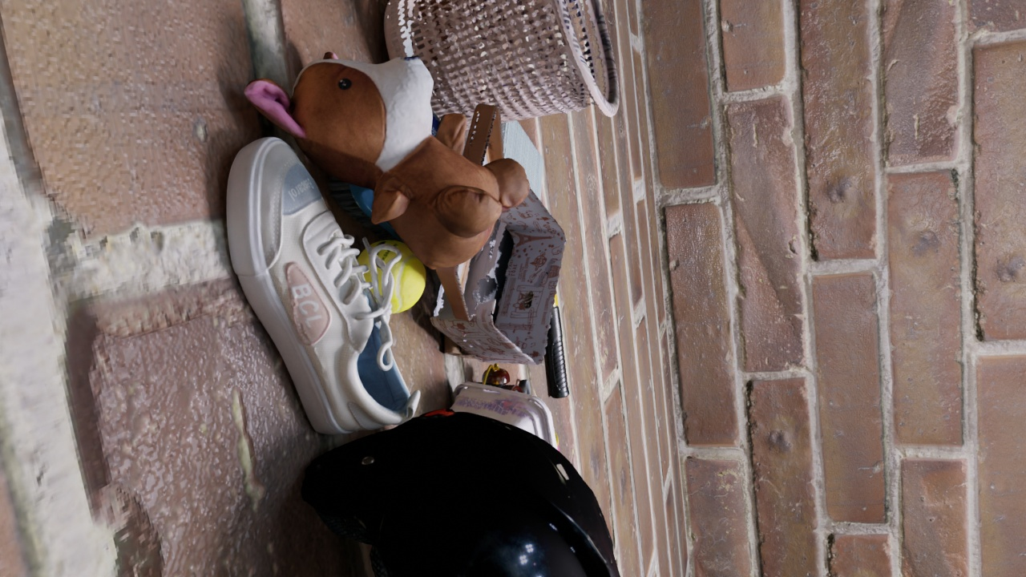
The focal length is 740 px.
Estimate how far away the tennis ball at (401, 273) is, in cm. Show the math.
Edge pixels: (370, 244), (418, 301)
Actual size ≈ 6.6 cm
Size in pixels = √((418 − 370)² + (301 − 244)²) = 75 px
Depth = focal length × actual size / size in pixels = 740 × 6.6 / 75 = 65.1 cm
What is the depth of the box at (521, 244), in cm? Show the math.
Edge pixels: (495, 107), (449, 342)
Actual size ≈ 24.7 cm
Size in pixels = √((495 − 449)² + (342 − 107)²) = 239 px
Depth = focal length × actual size / size in pixels = 740 × 24.7 / 239 = 76.5 cm
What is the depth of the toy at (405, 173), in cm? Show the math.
Edge pixels: (307, 65), (486, 242)
Actual size ≈ 19.0 cm
Size in pixels = √((486 − 307)² + (242 − 65)²) = 252 px
Depth = focal length × actual size / size in pixels = 740 × 19.0 / 252 = 55.8 cm
